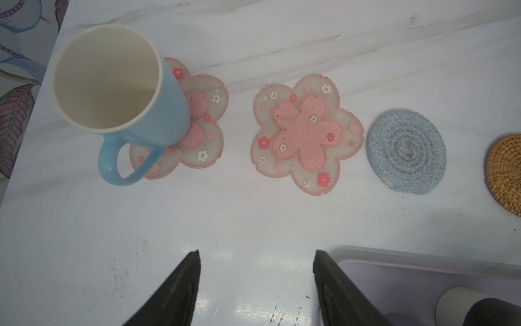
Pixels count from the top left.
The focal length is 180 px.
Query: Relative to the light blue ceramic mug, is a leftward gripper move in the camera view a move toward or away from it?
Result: toward
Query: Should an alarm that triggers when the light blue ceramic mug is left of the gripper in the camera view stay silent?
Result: no
